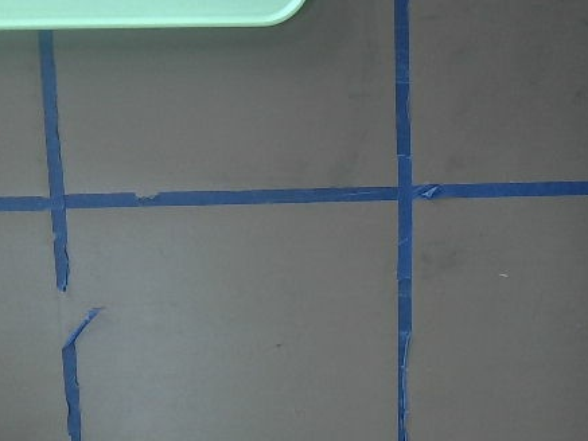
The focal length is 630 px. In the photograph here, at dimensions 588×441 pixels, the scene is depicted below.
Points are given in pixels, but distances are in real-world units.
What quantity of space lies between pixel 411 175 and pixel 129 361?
242mm

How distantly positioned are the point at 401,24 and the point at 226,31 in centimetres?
11.9

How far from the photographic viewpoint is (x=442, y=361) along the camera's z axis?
17.60 inches

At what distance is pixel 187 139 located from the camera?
44.2 centimetres

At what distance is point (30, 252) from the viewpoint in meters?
0.45

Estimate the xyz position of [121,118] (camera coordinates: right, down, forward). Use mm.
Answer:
(-117, -69, 443)

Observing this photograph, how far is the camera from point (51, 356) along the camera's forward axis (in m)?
0.46

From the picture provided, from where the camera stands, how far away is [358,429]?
453 millimetres

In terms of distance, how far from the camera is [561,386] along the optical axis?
1.460ft

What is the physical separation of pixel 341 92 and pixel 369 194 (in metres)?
0.07

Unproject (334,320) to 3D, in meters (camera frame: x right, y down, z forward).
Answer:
(0.029, 0.073, 0.448)

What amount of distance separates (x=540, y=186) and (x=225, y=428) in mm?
288

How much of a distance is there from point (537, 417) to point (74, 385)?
0.34m

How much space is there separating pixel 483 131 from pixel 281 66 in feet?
0.48

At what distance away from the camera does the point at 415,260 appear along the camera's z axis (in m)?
0.44

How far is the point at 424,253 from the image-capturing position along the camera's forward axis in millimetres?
442

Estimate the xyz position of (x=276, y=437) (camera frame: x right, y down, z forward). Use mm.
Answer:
(-13, 161, 456)

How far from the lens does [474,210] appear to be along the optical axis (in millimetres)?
438
